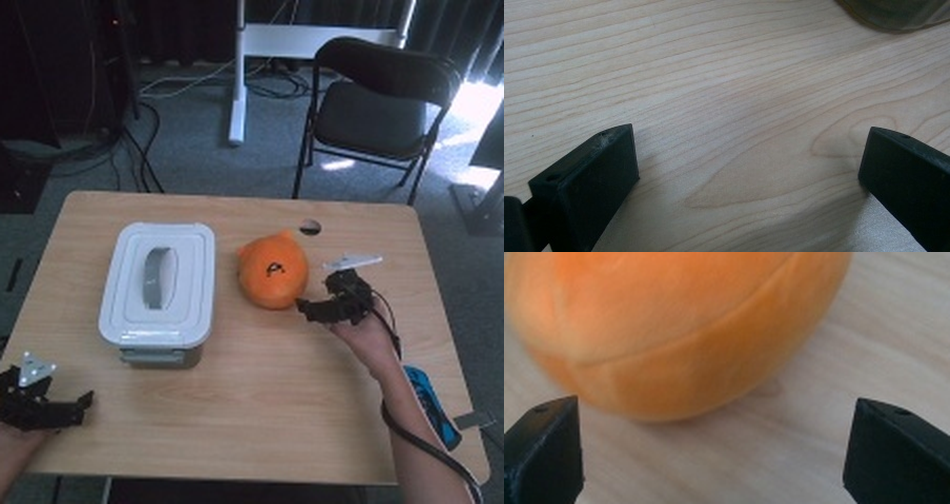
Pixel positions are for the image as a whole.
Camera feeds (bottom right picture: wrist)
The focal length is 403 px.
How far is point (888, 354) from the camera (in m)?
0.193
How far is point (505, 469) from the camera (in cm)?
7.0
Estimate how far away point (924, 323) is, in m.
0.201
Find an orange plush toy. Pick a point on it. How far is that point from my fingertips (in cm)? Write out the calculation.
Where the fingertips would meet: pixel (704, 436), depth ≈ 11.2 cm
Orange plush toy: pixel (680, 286), depth ≈ 12.1 cm
Ahead = object depth − fingertip depth = 12.1 − 11.2 = 0.9 cm
Right of the fingertips ≈ -0.7 cm
Down from the fingertips ≈ -4.5 cm
Distance = √(ahead² + right² + down²) = √(0.9² + (-0.7)² + (-4.5)²) = 4.6 cm
